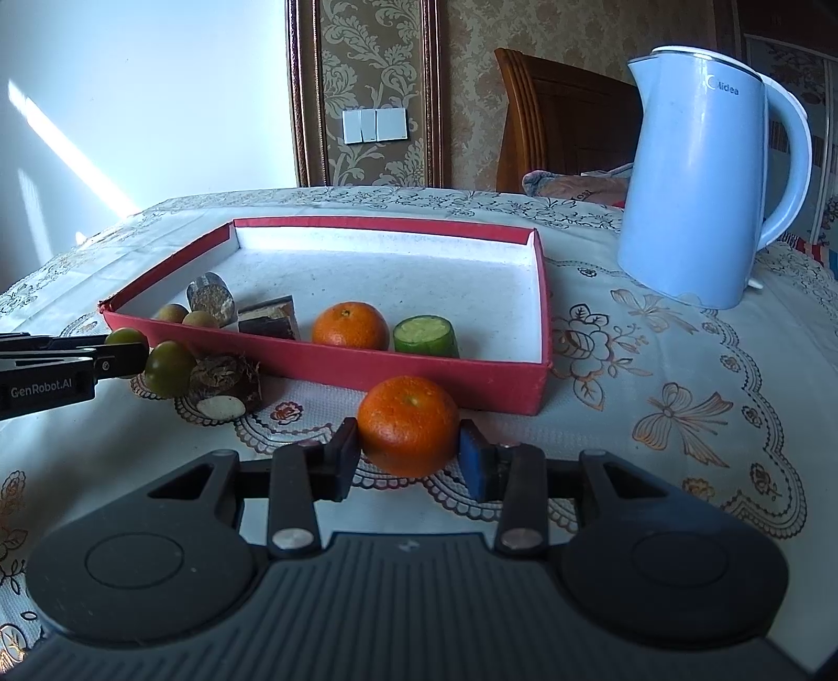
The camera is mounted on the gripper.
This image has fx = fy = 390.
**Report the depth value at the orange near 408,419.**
12.8 cm.

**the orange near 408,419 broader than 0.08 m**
No

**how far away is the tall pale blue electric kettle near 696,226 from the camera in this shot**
About 25.8 cm.

